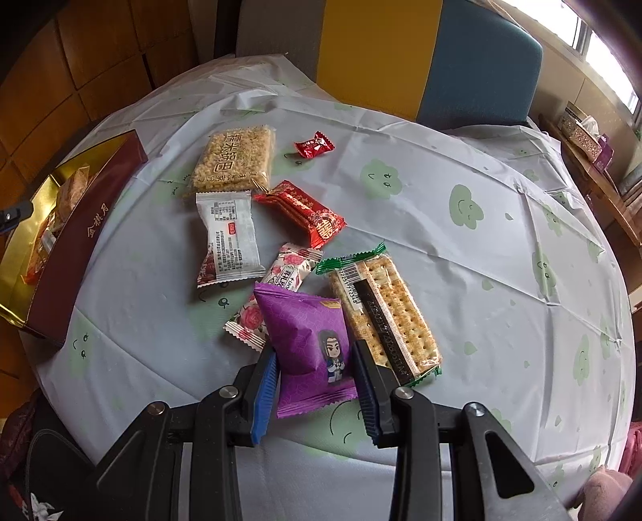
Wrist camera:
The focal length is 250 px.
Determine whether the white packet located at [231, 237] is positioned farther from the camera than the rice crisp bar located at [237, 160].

no

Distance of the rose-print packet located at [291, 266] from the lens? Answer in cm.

Approximately 17 centimeters.

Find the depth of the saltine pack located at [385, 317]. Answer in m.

Approximately 0.15 meters.

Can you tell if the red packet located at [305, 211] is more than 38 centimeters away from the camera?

no

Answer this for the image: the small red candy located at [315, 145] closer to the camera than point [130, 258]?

no

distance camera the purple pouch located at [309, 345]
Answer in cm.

Close to 10 centimeters.

